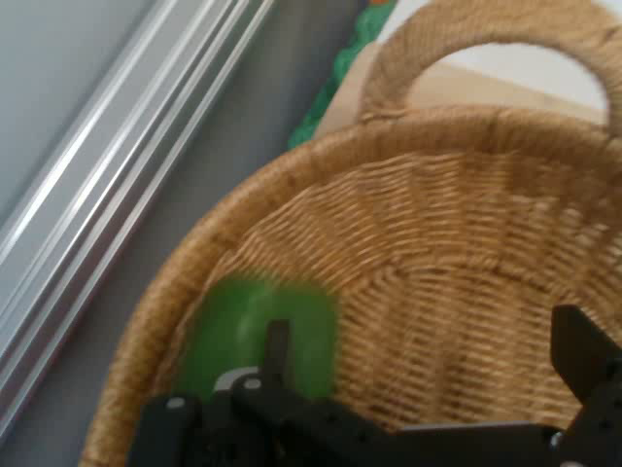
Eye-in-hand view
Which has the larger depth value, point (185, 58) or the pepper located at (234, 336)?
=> I think point (185, 58).
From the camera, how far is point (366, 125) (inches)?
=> Somewhere near 9.4in.
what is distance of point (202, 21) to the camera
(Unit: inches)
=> 17.7in or so.
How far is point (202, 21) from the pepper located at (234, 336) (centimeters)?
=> It's about 29.9cm.
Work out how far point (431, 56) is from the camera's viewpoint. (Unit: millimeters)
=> About 211mm.
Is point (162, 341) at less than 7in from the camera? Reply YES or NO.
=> NO.
